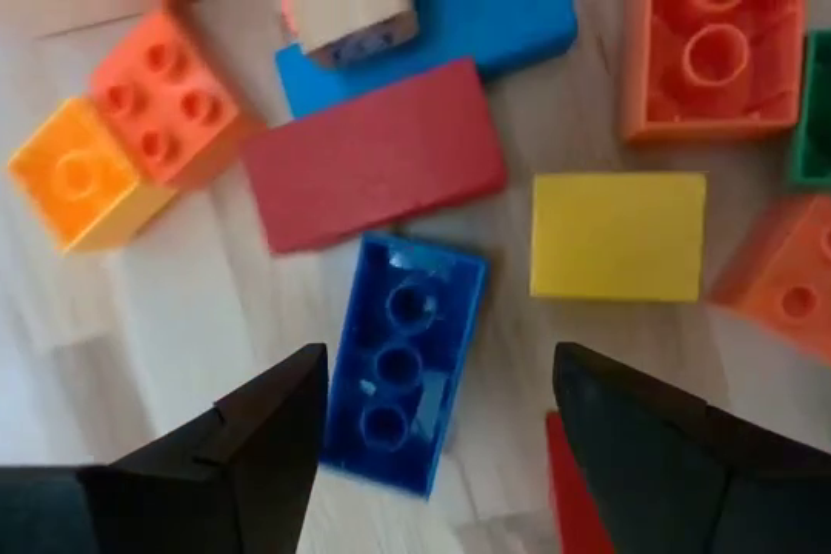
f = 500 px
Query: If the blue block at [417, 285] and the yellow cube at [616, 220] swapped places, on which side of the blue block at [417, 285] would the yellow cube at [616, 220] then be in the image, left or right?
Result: left
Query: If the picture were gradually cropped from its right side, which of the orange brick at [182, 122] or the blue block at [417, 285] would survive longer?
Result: the orange brick
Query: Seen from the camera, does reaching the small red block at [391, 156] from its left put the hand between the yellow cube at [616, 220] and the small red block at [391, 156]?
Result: no
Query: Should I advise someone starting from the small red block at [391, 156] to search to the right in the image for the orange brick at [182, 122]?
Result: no
